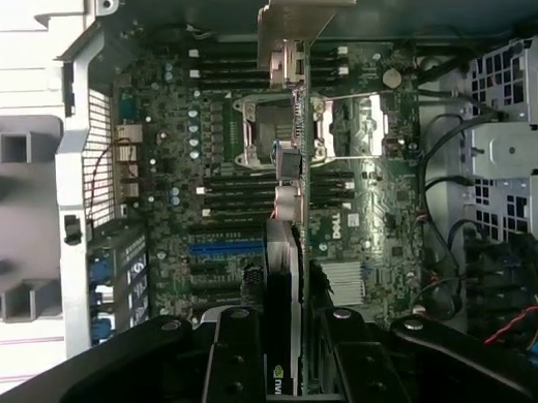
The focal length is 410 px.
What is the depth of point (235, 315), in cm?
10.5
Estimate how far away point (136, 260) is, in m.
0.364
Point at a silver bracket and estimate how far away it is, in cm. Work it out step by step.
Pixel: (507, 150)
Endpoints: (518, 122), (518, 178)
Size in the image = 178 − 122 = 56 px
True size ≈ 4.8 cm
Distance = focal length × true size ÷ size in the image = 410 × 4.8 ÷ 56 = 35.1 cm
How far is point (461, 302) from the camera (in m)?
0.413
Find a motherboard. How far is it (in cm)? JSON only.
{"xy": [201, 119], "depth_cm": 41.0}
